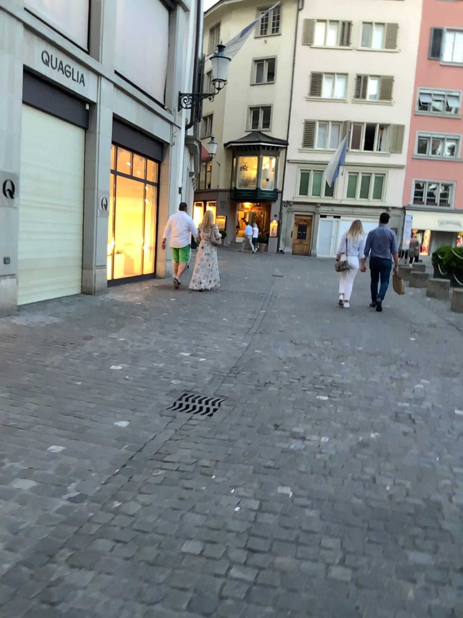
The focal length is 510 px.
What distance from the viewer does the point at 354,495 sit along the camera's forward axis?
262cm

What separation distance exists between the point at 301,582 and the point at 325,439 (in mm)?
1453

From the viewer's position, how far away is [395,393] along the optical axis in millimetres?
4441

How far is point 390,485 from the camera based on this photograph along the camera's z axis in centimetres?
274

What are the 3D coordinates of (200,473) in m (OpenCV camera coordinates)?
(-0.17, 0.93, 2.80)

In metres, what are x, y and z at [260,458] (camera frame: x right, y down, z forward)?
(0.17, 0.91, 3.01)

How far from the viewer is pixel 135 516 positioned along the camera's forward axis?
2.34 metres

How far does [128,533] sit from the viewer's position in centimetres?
220

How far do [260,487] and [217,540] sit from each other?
53 centimetres

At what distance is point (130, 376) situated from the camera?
448cm

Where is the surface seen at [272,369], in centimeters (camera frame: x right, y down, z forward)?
(41, 65, 498)

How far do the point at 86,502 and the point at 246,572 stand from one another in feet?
2.89

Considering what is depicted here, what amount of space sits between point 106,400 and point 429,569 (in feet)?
8.25

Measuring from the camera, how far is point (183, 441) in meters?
3.21

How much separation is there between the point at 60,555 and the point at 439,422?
2822 mm

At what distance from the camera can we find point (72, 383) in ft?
13.6

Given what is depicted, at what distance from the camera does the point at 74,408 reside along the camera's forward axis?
12.0 feet
